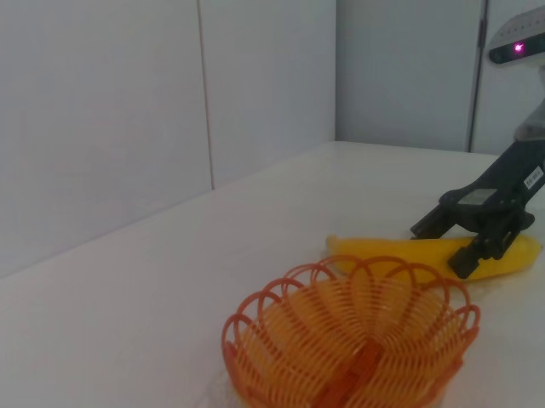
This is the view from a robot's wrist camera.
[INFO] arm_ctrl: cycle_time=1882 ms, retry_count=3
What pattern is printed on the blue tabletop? The tabletop is not blue; it is plain white with no printed pattern.
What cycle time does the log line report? The log line reports a cycle time of 1882 ms.
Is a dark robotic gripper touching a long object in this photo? Yes, it is.
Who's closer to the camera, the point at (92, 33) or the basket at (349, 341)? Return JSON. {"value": "basket at (349, 341)"}
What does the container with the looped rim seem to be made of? It seems to be made of woven plastic or wicker strands.
